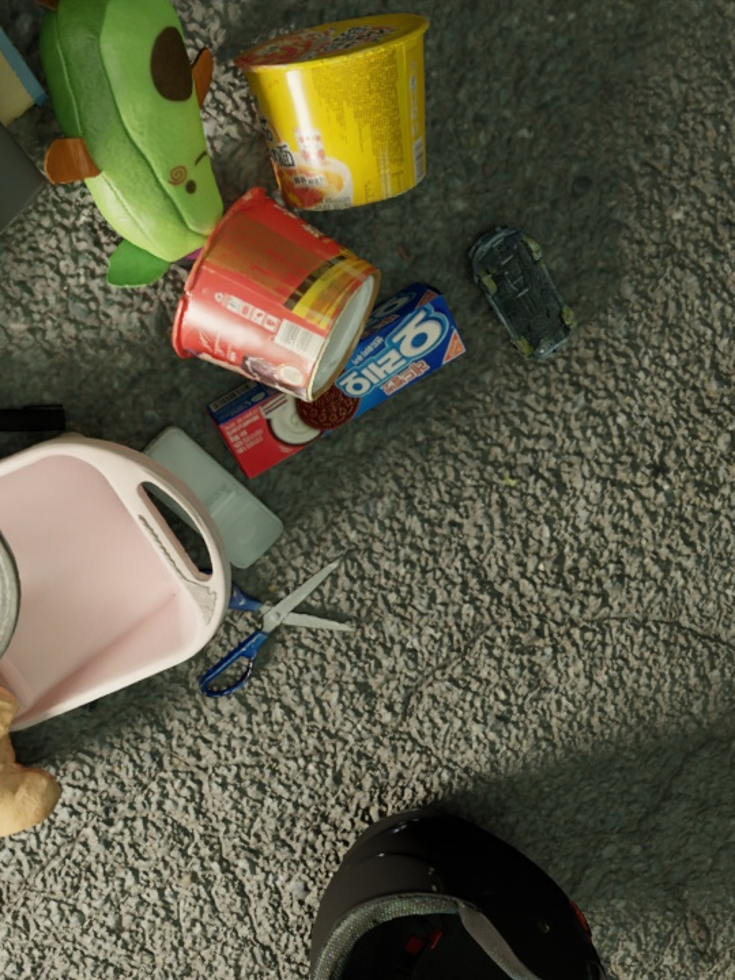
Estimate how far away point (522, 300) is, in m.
1.001
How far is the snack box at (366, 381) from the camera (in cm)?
100.3
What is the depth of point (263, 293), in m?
0.864
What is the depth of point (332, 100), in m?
0.852
